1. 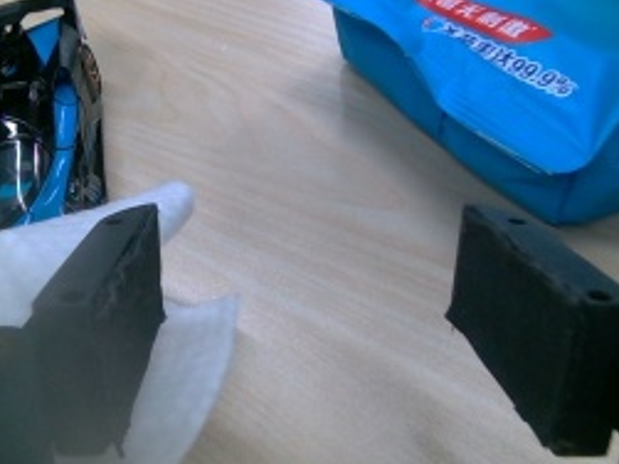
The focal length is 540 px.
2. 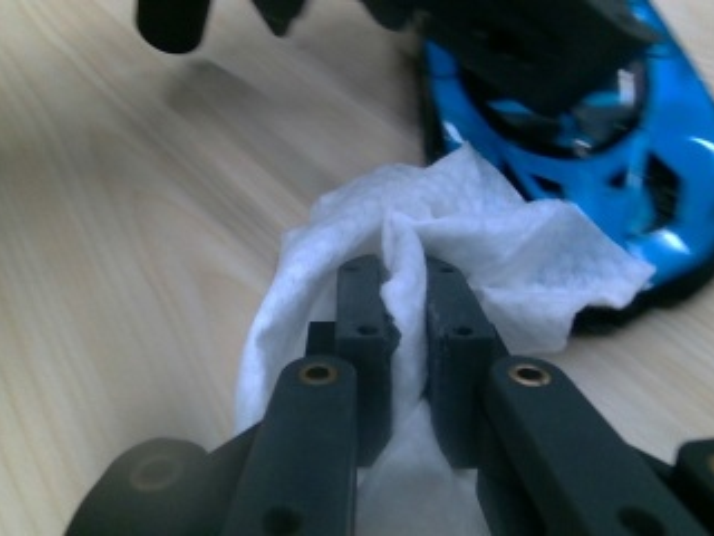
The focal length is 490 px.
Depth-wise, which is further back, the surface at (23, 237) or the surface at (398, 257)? the surface at (23, 237)
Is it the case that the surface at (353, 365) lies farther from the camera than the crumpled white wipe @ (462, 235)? no
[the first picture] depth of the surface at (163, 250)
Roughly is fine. about 171 mm
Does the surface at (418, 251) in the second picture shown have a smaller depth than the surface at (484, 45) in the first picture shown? yes
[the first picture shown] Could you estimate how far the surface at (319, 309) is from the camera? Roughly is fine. about 156 mm
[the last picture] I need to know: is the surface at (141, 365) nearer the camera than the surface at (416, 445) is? no
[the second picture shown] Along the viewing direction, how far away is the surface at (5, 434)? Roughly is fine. about 119 mm
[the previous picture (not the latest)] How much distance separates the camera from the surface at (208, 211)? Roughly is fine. about 179 mm
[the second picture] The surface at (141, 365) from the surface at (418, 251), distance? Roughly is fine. about 78 mm
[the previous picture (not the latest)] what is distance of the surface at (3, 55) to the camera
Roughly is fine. about 192 mm
